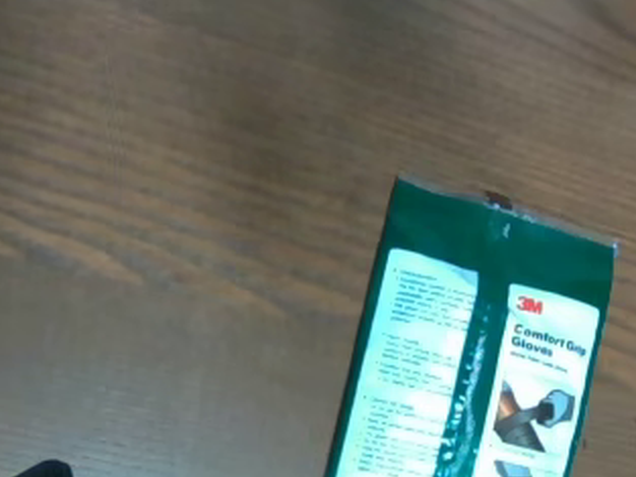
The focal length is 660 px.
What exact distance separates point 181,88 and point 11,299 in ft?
0.455

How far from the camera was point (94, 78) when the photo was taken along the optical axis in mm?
360

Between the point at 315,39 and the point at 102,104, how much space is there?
4.82 inches

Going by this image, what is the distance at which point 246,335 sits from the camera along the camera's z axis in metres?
0.347

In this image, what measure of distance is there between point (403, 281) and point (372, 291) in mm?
17

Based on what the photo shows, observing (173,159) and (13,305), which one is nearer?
(13,305)

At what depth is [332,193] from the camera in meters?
0.368

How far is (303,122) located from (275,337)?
12.0cm

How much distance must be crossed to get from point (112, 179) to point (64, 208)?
0.028 meters

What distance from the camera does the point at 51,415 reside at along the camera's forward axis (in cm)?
32.6

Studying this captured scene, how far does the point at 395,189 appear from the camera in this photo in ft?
1.224

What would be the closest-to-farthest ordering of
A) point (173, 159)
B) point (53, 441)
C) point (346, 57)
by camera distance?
point (53, 441) → point (173, 159) → point (346, 57)

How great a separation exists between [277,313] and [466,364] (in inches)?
4.11

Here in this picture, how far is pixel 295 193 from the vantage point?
0.364 m

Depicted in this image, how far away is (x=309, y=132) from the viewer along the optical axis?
1.221ft

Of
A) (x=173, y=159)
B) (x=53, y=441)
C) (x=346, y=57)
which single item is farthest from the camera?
(x=346, y=57)

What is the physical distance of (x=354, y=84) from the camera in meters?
0.382

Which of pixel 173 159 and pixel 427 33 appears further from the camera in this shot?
pixel 427 33

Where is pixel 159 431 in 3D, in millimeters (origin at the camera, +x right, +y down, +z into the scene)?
(-78, 96, 331)

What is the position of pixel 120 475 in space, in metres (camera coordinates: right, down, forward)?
(-0.096, 0.116, 0.325)

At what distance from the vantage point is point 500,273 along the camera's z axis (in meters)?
0.363

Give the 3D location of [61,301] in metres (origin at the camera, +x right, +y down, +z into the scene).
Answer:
(-0.126, 0.032, 0.337)
